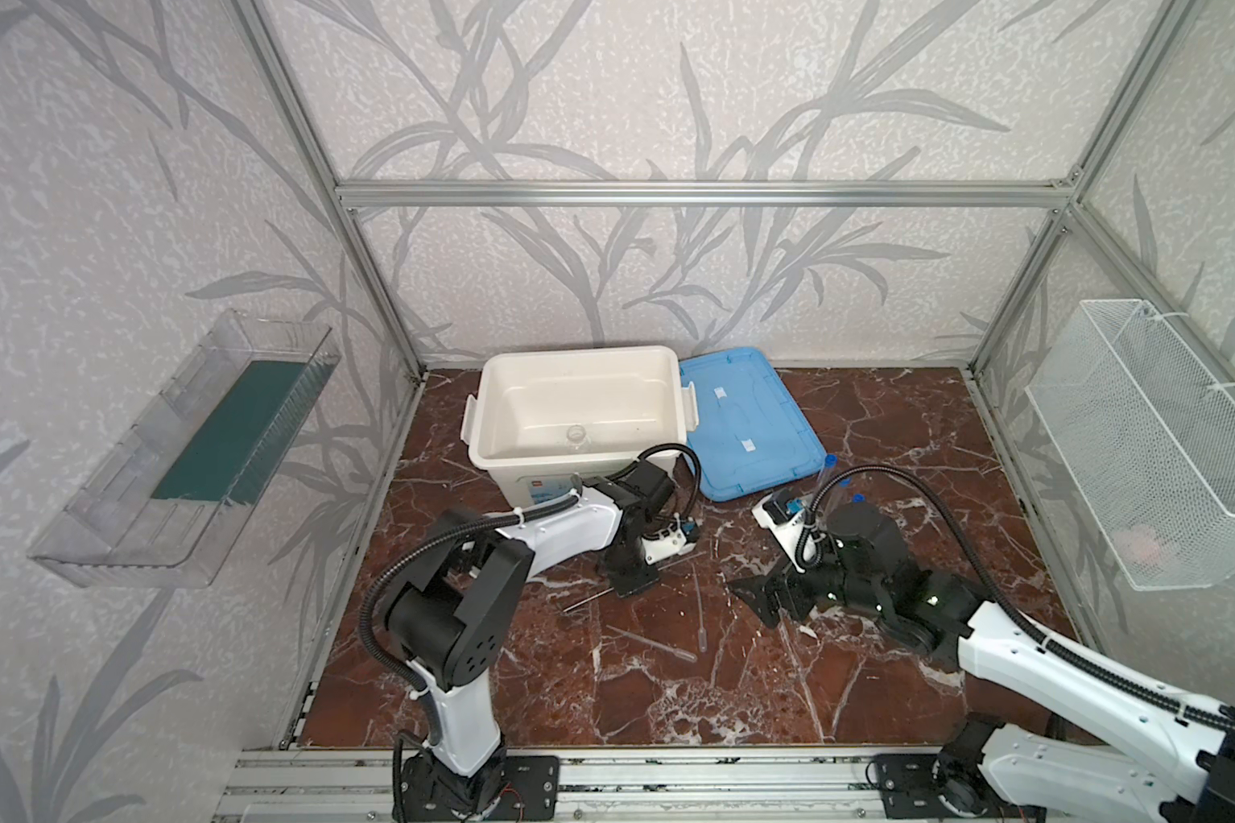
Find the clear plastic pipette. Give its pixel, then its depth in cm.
(702, 639), 87.4 cm
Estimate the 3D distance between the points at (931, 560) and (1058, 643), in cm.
46.8
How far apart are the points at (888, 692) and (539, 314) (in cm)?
89.2
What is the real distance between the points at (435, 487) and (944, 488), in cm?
90.4
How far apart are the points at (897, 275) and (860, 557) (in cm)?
69.8
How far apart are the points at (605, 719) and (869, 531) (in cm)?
46.8
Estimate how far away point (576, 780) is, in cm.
76.8
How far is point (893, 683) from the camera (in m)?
0.842
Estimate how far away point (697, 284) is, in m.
1.132
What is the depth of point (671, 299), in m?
1.156
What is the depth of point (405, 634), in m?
0.497
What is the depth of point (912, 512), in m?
1.025
